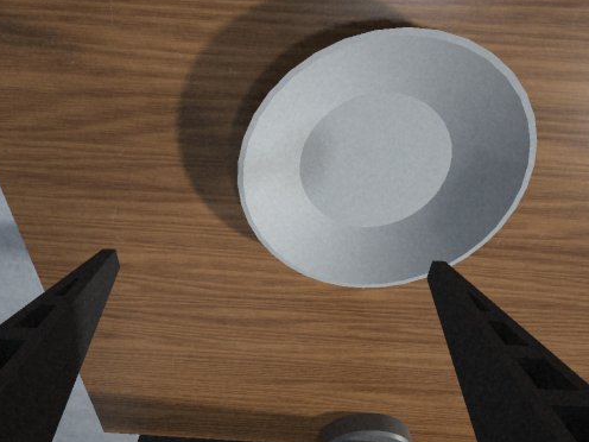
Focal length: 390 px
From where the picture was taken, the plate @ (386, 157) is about 9 inches away.
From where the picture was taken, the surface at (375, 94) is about 8 inches away.
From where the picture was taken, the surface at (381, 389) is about 14 inches away.
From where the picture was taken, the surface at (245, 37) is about 8 inches away.
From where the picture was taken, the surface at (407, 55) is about 7 inches away.
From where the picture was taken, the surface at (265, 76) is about 8 inches away.
